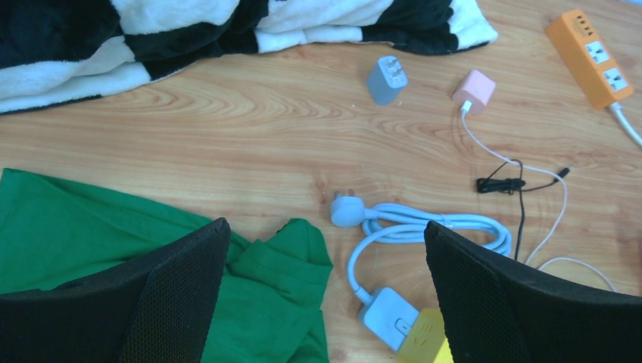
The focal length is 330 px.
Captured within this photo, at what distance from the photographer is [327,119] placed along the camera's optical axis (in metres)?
0.390

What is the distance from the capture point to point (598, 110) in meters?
0.505

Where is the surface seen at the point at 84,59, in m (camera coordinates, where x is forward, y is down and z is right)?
(0.272, -0.106, -0.204)

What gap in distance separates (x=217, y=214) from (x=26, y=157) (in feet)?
0.600

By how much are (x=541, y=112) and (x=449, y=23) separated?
189mm

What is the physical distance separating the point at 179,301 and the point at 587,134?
1.949ft

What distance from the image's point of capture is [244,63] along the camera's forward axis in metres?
0.385

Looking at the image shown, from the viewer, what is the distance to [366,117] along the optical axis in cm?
40.3

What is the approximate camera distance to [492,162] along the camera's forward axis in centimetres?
42.9

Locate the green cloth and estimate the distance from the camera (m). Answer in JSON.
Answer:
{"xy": [113, 242], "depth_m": 0.290}

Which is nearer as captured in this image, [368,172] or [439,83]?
[368,172]

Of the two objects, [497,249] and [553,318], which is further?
[497,249]

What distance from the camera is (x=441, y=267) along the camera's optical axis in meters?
0.127

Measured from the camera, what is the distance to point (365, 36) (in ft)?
1.348

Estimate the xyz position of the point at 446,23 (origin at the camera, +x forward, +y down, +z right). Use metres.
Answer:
(0.452, -0.226, 0.166)

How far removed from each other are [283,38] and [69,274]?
31.6cm

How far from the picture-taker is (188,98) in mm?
356
